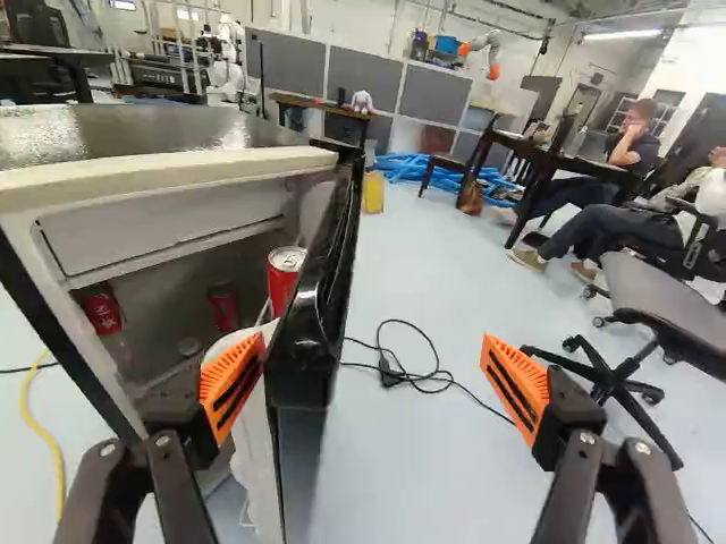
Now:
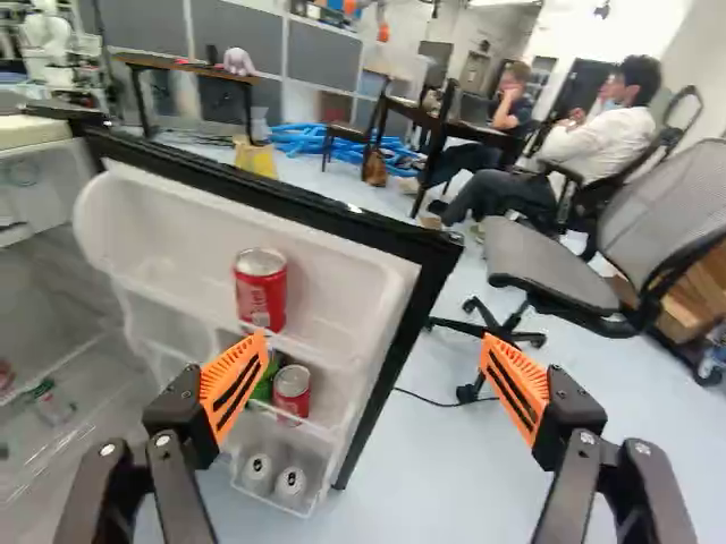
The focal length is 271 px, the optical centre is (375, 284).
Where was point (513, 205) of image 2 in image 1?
[629, 243]
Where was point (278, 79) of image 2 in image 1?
[391, 116]
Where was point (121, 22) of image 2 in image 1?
[277, 69]
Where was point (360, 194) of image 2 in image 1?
[453, 221]
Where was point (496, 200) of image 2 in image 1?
[607, 236]
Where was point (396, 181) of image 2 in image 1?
[491, 211]
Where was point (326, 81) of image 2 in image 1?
[434, 116]
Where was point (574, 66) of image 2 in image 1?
[705, 101]
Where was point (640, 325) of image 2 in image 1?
out of view
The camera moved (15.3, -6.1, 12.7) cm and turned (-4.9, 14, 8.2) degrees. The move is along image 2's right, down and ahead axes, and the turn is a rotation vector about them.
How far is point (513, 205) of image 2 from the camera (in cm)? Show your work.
Match in image 1: (629, 243)
Lens distortion: small
Corrected for the turn = (629, 243) rotated by (4.9, -14, -8.2) degrees = (522, 201)
Disparity in x = 522 - 513 = 9 px, too small to triangulate
Depth by eye: about 174.7 cm
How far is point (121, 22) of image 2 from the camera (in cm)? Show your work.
Match in image 1: (277, 69)
Lens distortion: too large to triangulate
Depth by eye: about 208.9 cm
